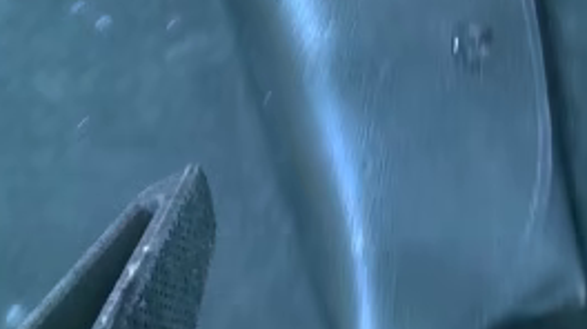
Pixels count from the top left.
Taking 10 cm as the threshold, is pixel [441, 127] beyond it from the camera? Reply YES or NO. YES
If I'm looking through this camera, how far away is pixel [274, 221] (cm)? Somewhere near 19.8 cm.
From where this photo was taken, how far away is pixel [434, 198] (cm)? Somewhere near 15.2 cm.
Distance of pixel [112, 170] from the lens (cm)? It's 20.2 cm away.
Depth estimate for pixel [572, 41], please. Give it in cm. It's roughly 17.0 cm from the lens.
